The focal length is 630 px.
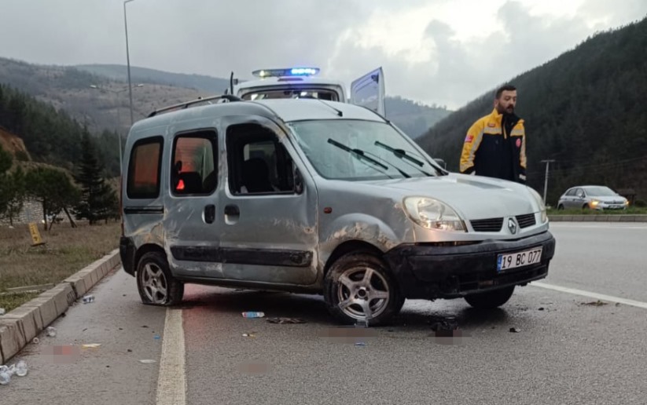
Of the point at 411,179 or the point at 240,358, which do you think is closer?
the point at 240,358

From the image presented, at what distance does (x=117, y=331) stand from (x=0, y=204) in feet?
65.5

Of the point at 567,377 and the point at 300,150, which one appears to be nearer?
the point at 567,377

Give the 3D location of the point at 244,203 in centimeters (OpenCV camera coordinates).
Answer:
(-70, 1, 565)

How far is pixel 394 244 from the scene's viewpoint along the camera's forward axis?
4.70 meters

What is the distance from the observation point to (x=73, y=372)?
4.20 metres

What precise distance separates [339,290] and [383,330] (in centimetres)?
47

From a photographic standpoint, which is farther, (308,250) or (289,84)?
(289,84)

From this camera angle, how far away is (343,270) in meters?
4.99

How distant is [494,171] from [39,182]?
2880cm

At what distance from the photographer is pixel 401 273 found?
4676 millimetres

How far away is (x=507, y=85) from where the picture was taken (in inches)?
304

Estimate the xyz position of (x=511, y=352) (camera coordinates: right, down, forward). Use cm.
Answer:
(123, 99, 417)

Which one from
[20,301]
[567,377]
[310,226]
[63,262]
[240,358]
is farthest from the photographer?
[63,262]

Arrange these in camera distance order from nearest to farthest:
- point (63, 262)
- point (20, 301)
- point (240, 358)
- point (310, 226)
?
point (240, 358) → point (310, 226) → point (20, 301) → point (63, 262)

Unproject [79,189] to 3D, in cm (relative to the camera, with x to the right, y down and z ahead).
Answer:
(-1507, -80, 3912)

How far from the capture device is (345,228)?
16.2 ft

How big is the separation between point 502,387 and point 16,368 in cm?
313

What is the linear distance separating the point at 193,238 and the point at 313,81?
611 centimetres

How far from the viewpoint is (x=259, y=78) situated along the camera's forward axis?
12211 mm

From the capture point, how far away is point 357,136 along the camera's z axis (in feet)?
18.7

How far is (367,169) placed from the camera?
5.34 meters

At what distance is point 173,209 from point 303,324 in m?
1.93
